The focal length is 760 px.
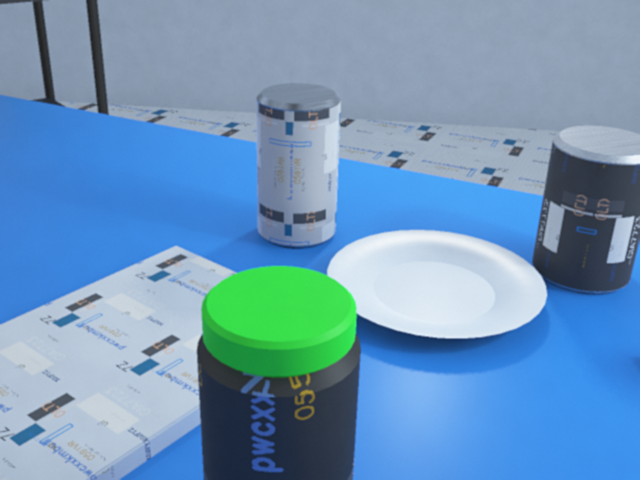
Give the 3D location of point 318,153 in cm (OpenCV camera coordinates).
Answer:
(-0.1, -6.7, 58.8)

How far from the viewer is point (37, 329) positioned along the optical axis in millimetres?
487

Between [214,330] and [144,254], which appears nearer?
[214,330]

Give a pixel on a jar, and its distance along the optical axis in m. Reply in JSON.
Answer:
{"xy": [278, 377], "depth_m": 0.265}

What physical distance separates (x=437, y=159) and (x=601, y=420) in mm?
2380

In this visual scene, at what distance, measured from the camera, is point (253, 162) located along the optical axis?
31.41 inches

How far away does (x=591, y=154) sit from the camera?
52.7 centimetres

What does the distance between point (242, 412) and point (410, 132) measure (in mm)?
2840

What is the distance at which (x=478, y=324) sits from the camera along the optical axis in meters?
0.510

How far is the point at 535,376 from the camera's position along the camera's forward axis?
47.8 centimetres

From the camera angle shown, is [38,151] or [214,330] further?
[38,151]

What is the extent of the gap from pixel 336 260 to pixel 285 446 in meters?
0.311

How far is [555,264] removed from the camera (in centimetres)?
57.0

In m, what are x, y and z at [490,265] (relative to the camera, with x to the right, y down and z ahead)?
(0.131, 0.020, 0.588)

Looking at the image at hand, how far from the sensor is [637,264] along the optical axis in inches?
24.27

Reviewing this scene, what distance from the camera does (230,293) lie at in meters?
0.286

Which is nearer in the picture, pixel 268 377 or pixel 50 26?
pixel 268 377

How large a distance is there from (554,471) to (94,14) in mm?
1159
